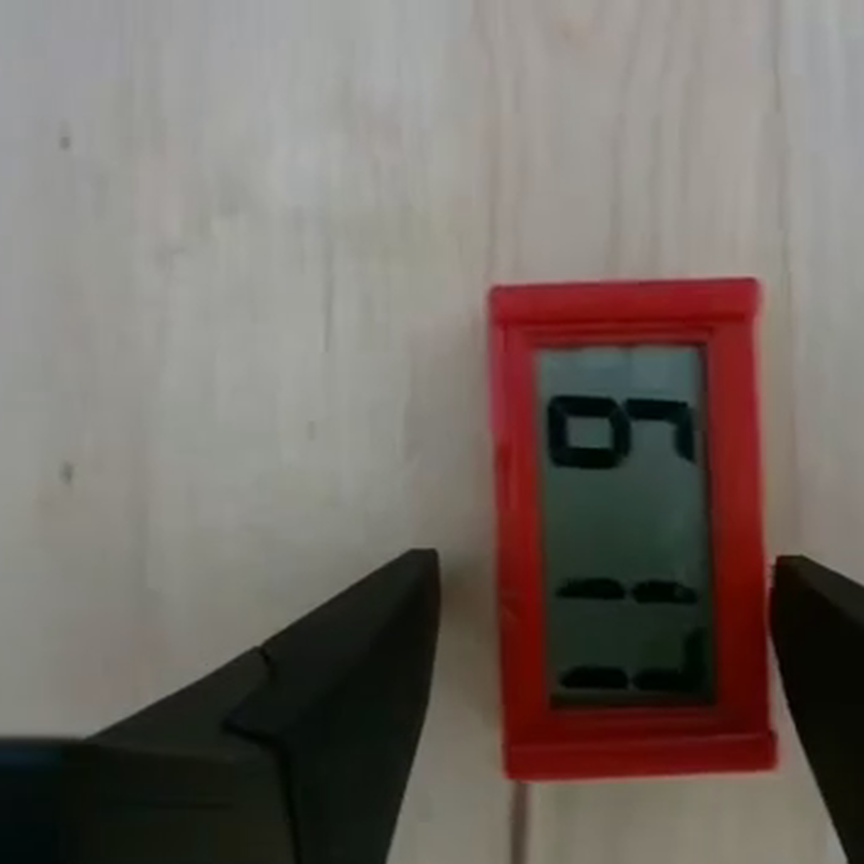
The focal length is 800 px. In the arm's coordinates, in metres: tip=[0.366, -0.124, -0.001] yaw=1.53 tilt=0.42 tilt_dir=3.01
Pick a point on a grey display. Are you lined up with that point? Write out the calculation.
Grey display: pixel (625, 529)
Going straight down, the gripper lands at: (601, 586)
Error right in the image ≈ 0.002 m
Error up in the image ≈ 0.008 m
Image right, in the arm's axes = (cos(yaw), sin(yaw)) = (cos(1.53), sin(1.53)) = (0.041, 0.999)
Image up, in the arm's axes = (-sin(yaw), cos(yaw)) = (-0.999, 0.041)
Move = error right × image right + error up × image up = 0.002 × (0.041, 0.999) + 0.008 × (-0.999, 0.041) = (-0.008, 0.002) m
Goal = tip + move = (0.366, -0.124) + (-0.008, 0.002) = (0.358, -0.122) m
Length of the move = √((-0.008)² + 0.002²) = 0.008 m
Lined up (within 0.02 m)? 0.008 < 0.02, so yes
